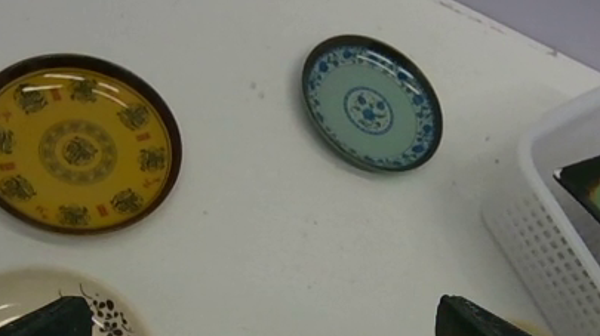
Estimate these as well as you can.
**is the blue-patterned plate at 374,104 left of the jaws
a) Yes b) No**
b

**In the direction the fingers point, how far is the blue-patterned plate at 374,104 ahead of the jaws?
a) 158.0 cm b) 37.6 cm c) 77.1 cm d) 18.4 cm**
b

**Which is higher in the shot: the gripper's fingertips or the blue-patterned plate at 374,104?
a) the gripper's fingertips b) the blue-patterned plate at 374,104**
b

